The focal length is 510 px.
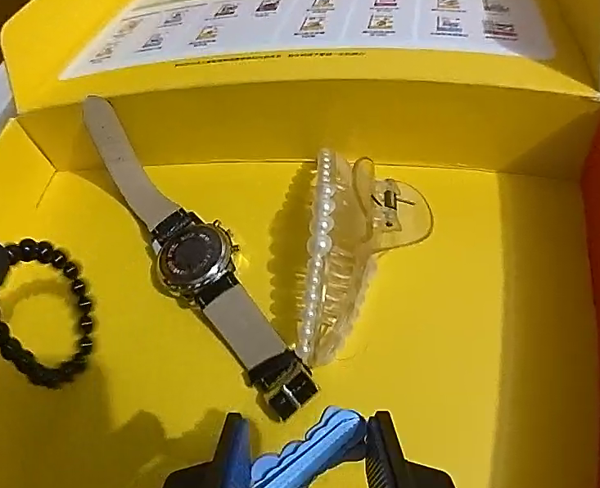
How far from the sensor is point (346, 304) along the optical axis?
0.659 ft

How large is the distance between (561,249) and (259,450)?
15.6 cm

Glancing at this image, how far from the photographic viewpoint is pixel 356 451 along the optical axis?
4.55 inches

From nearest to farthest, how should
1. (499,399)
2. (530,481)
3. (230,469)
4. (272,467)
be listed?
(230,469)
(272,467)
(530,481)
(499,399)

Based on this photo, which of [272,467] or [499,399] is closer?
[272,467]

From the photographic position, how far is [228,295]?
0.701 ft

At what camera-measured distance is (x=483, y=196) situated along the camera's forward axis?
0.753 feet

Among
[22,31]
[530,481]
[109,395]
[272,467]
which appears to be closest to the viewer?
[272,467]

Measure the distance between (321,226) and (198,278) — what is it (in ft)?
0.20

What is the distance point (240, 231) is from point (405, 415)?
4.67 inches

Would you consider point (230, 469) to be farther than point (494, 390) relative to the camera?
No

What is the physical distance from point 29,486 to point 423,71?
26.2 cm

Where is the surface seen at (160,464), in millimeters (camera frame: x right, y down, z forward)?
(-57, 89, 187)

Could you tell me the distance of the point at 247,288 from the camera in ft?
0.74

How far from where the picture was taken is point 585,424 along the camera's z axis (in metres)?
0.16

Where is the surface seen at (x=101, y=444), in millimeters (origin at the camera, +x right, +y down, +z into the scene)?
(-88, 86, 197)

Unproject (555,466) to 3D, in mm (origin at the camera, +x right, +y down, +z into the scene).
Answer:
(94, 79, 155)

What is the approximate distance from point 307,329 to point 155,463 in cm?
8.4

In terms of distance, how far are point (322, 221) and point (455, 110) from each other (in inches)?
3.20

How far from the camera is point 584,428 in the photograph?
161 mm

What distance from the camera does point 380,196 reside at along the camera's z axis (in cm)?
19.5

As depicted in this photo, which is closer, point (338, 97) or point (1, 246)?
point (1, 246)

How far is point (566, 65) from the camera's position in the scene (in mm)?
204
